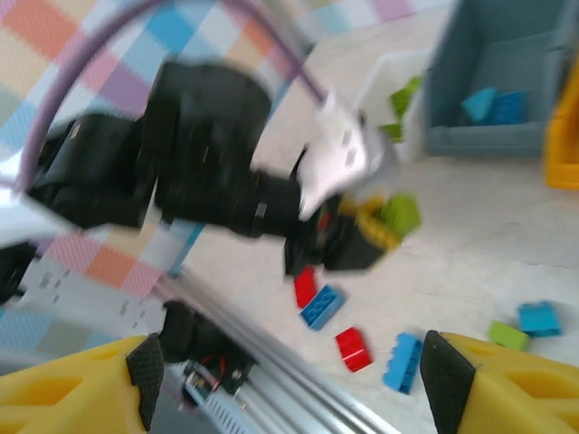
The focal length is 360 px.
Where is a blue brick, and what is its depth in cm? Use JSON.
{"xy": [328, 300], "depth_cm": 51.2}
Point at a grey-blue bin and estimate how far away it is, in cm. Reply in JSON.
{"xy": [509, 45], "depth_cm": 54.7}
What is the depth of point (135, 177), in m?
0.25
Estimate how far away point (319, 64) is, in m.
0.89
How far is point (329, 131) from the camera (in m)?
0.25
